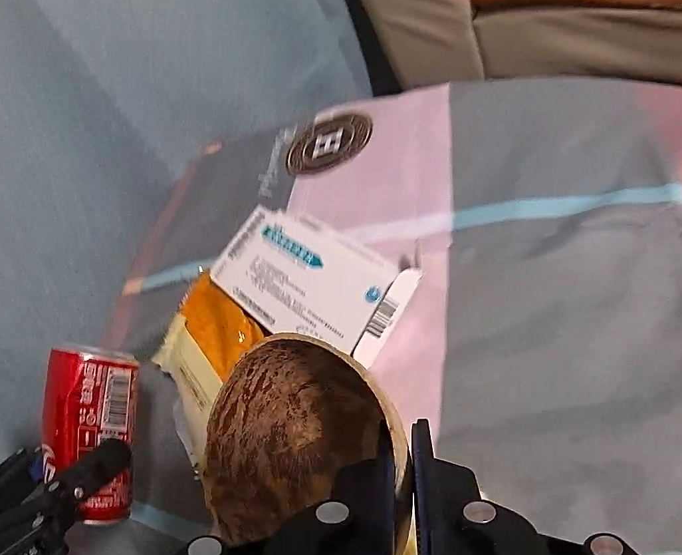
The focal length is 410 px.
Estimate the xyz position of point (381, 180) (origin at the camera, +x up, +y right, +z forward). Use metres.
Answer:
(0.072, 0.028, 0.296)

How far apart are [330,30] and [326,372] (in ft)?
2.61

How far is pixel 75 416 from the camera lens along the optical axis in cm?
17.0

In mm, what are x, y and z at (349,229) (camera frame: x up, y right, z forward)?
(33, 5, 281)

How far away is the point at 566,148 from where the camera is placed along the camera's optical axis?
0.785 ft

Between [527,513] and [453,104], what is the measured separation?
300mm

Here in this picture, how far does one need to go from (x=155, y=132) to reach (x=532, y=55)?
820 millimetres

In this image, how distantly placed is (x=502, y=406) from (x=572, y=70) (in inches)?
37.23

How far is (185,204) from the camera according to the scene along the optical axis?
0.41m

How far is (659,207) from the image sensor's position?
186 mm

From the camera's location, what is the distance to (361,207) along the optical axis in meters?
0.29

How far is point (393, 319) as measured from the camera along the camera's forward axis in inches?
7.86

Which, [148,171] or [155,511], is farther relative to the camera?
[148,171]

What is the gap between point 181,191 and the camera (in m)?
0.44

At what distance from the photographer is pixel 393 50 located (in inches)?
35.78

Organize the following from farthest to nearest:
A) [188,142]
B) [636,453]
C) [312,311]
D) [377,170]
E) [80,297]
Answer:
[188,142]
[80,297]
[377,170]
[312,311]
[636,453]

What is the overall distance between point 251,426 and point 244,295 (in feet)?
0.34

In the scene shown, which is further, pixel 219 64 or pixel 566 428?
pixel 219 64

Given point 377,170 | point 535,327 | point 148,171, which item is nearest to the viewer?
point 535,327

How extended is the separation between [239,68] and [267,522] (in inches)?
23.32

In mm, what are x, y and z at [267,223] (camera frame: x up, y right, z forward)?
(36, -49, 269)

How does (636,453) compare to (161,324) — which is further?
(161,324)

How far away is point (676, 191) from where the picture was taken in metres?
0.19
